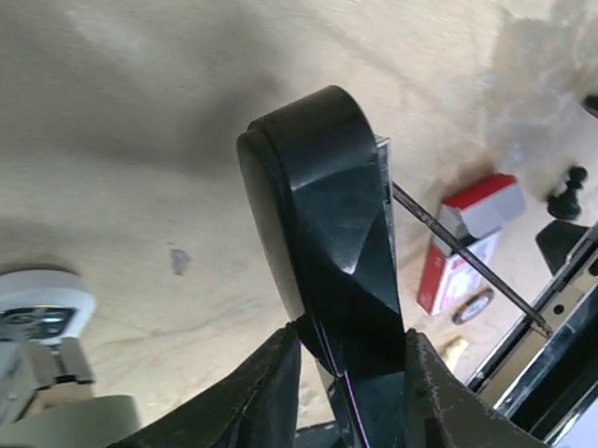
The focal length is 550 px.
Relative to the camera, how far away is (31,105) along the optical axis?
0.122m

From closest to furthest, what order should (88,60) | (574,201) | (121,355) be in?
(88,60) < (121,355) < (574,201)

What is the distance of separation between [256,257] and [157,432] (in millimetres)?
125

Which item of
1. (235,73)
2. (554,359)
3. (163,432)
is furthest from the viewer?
(554,359)

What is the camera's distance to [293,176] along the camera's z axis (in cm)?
10.5

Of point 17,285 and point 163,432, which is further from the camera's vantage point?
point 17,285

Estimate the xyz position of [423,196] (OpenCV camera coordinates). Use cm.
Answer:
(5.6, -1.2, 23.9)

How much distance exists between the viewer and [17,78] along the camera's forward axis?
117 millimetres

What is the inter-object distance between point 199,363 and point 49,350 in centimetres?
9.8

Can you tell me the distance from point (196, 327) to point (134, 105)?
11.0 centimetres

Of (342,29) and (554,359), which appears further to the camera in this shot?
(554,359)

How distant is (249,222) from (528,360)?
0.358ft

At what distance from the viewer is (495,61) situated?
193 millimetres

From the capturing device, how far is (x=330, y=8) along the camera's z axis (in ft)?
0.463

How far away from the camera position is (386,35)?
15.7 centimetres

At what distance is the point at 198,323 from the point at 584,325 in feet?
0.482

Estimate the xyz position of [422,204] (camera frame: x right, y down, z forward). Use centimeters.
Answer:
(5.6, -0.9, 24.3)

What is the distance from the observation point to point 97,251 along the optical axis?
16.2 cm

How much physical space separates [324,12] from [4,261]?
10.2 cm

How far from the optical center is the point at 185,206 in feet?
0.547

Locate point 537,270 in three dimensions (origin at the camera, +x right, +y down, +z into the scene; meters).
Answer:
(0.201, 0.039, 0.438)

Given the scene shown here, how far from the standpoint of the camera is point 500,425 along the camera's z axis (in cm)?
7.9
